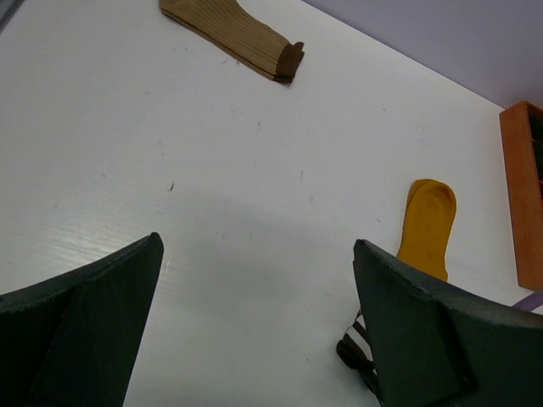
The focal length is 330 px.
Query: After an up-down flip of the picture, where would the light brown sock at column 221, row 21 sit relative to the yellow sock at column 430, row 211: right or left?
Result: Left
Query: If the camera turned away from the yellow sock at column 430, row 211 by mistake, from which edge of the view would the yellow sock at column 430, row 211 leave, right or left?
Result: Right
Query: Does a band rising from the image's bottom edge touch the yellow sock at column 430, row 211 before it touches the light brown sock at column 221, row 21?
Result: Yes
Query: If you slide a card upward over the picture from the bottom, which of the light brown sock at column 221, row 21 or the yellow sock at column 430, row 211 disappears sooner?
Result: The yellow sock
